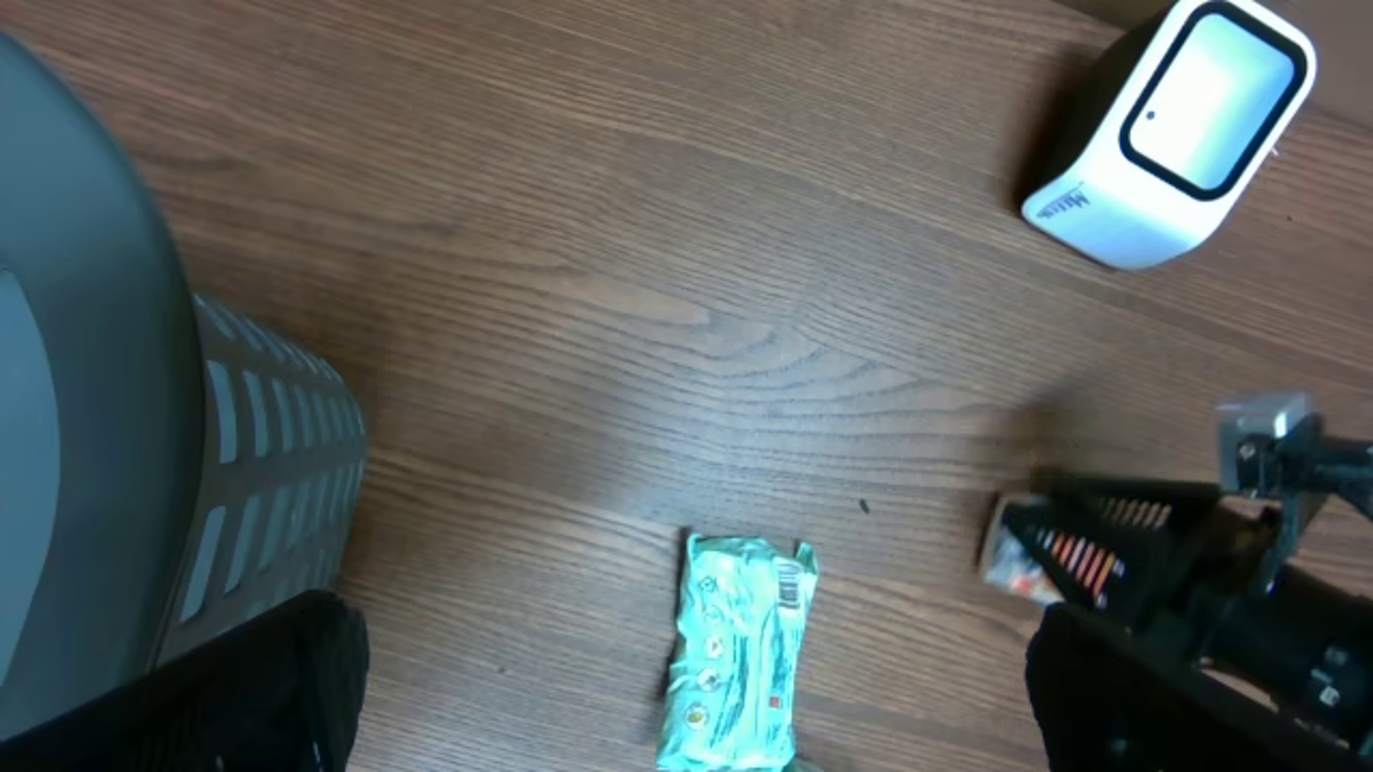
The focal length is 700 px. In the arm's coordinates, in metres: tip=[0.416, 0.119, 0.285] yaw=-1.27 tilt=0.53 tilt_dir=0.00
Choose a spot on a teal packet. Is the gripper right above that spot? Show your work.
Teal packet: pixel (745, 582)
Going straight down, the gripper lands at: (598, 474)
Error right in the image: about 0.077 m
Error up in the image: about -0.056 m
Image right, in the arm's axes = (cos(yaw), sin(yaw)) = (cos(-1.27), sin(-1.27)) = (0.296, -0.955)
Image up, in the arm's axes = (-sin(yaw), cos(yaw)) = (0.955, 0.296)
Move = error right * image right + error up * image up = 0.077 * (0.296, -0.955) + (-0.056) * (0.955, 0.296) = (-0.031, -0.090) m
New position = tip + move = (0.416, 0.119) + (-0.031, -0.090) = (0.385, 0.029) m
Length of the move = sqrt((-0.031)^2 + (-0.090)^2) = 0.095 m
Lined up (within 0.02 m)? 0.095 >= 0.02, so no
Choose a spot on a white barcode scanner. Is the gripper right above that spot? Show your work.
White barcode scanner: pixel (1198, 84)
Going straight down, the gripper lands at: (598, 474)
Error right in the image: about 0.301 m
Error up in the image: about 0.205 m
Image right, in the arm's axes = (cos(yaw), sin(yaw)) = (cos(-1.27), sin(-1.27)) = (0.296, -0.955)
Image up, in the arm's axes = (-sin(yaw), cos(yaw)) = (0.955, 0.296)
Move = error right * image right + error up * image up = 0.301 * (0.296, -0.955) + 0.205 * (0.955, 0.296) = (0.285, -0.227) m
New position = tip + move = (0.416, 0.119) + (0.285, -0.227) = (0.701, -0.108) m
Length of the move = sqrt(0.285^2 + (-0.227)^2) = 0.364 m
Lined up (within 0.02 m)? 0.364 >= 0.02, so no
